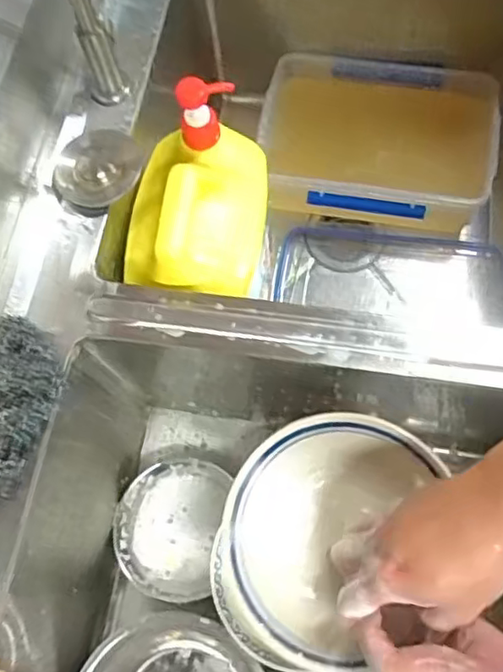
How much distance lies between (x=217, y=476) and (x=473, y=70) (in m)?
0.62

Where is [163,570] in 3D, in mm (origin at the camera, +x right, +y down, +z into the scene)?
(-100, 267, 728)

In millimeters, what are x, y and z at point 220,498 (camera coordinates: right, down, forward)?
(-36, 190, 745)

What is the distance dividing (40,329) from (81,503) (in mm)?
245

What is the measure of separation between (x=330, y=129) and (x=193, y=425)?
17.60 inches

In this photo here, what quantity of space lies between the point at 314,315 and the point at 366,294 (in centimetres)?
30.7

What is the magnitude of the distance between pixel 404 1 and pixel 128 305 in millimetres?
525

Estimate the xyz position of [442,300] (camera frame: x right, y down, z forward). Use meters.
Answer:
(0.249, -0.049, 0.794)

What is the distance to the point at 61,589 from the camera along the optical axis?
668mm

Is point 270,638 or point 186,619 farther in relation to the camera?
point 186,619

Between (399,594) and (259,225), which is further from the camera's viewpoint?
(259,225)

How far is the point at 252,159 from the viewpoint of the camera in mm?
655

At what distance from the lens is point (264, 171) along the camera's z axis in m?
0.66

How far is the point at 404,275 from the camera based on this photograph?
81.9 centimetres

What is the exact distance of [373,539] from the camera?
1.363ft

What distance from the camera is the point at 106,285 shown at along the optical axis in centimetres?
56.2

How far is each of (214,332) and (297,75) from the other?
49.1cm

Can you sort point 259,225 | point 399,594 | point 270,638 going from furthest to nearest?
point 259,225 → point 270,638 → point 399,594

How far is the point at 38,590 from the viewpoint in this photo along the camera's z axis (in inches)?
25.73

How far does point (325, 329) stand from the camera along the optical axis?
526mm

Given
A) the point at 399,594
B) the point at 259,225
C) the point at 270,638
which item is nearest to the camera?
the point at 399,594

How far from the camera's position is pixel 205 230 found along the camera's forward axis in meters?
0.59
